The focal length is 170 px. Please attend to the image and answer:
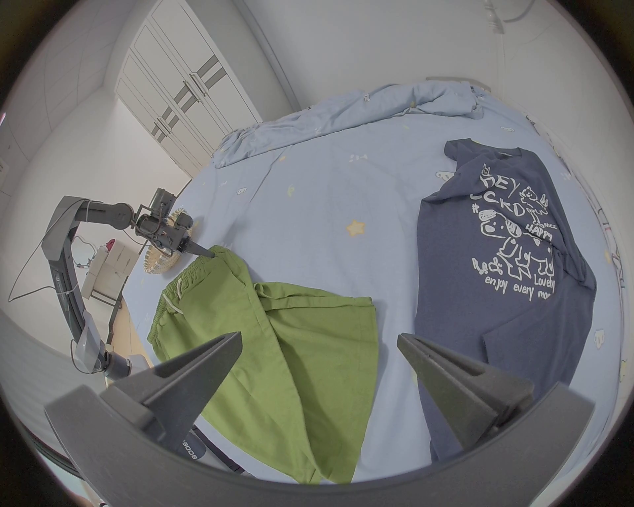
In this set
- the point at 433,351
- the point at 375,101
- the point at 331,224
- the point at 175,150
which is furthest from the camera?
the point at 175,150

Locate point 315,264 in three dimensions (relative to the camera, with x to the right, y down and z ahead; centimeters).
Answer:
(-0.2, 2.0, 28.7)

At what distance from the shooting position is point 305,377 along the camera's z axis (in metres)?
0.20

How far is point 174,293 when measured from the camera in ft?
1.16

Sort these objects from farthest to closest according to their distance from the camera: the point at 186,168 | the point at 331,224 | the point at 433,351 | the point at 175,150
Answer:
the point at 186,168, the point at 175,150, the point at 331,224, the point at 433,351

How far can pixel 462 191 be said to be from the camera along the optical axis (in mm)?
226

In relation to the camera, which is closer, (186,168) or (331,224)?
(331,224)

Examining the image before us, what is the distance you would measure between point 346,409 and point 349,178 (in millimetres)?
423

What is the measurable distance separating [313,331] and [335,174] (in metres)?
0.36

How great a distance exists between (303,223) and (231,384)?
1.057ft

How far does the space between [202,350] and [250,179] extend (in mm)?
639

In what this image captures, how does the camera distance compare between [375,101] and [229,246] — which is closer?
[229,246]

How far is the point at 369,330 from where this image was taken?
0.20 metres

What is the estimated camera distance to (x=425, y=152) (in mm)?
338

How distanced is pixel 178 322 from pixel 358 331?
388 mm

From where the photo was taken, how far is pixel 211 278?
335mm

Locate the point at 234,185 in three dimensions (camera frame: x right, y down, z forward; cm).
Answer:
(-33.0, -27.1, 61.6)

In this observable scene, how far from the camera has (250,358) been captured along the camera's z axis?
22.0 centimetres

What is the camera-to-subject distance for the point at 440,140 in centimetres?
34.4

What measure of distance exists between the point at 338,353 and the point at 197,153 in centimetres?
222.8

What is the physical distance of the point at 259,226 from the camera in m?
0.40

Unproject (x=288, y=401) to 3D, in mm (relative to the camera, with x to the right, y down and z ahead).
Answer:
(-37, 192, 177)

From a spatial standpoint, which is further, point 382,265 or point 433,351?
point 382,265
